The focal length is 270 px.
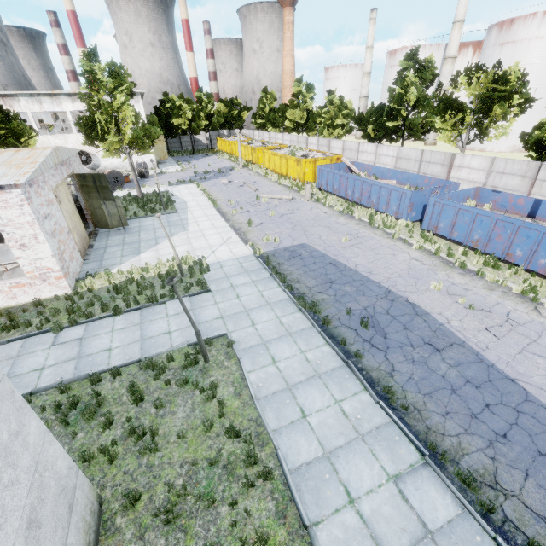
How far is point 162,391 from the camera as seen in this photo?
26.4 ft

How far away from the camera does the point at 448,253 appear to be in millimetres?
14148

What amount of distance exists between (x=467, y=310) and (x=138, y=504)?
12.0 metres

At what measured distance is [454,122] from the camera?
22.2m

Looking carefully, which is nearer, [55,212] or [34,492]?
[34,492]

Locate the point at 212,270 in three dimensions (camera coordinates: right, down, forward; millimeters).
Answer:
(-3161, -111, 14148)

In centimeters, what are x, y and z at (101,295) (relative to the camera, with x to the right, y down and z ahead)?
(-789, 104, 1252)

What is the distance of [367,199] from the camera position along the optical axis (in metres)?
21.5

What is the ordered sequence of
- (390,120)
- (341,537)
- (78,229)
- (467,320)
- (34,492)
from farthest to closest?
(390,120)
(78,229)
(467,320)
(341,537)
(34,492)

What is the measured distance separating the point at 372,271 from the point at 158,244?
1289 cm

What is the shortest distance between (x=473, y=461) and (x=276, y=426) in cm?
453

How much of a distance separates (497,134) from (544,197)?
8.91 meters

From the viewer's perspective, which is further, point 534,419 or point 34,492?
point 534,419

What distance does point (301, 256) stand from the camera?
1521 centimetres

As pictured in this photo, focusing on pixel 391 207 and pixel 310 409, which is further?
pixel 391 207

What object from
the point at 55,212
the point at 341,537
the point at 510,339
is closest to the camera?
the point at 341,537

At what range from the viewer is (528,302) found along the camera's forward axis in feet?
36.2

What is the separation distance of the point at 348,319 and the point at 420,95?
28186 mm

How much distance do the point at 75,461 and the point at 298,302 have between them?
8.33m

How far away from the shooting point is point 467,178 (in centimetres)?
2091

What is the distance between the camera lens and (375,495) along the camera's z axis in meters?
5.69

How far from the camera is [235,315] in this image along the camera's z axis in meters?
11.0

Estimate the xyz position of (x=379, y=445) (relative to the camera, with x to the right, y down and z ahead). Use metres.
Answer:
(2.55, 4.15, 6.55)
